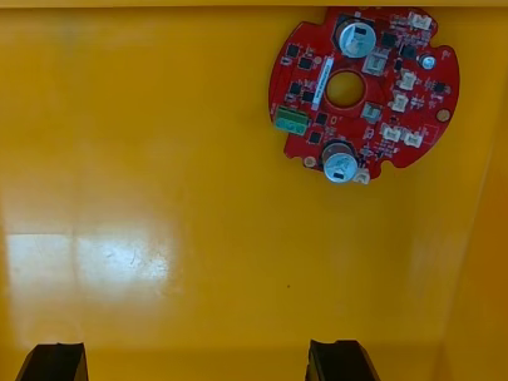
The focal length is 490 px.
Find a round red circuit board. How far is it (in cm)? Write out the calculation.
Position in the image: (408, 94)
Opposite edges: (269, 95), (457, 95)
Apparent size = 457 - 269 = 188 px
Physical size ≈ 9.1 cm
Distance = focal length · physical size / apparent size = 490 · 9.1 / 188 = 23.7 cm
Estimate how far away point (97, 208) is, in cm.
27.7
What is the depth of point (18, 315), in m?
0.306
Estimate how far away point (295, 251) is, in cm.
29.0
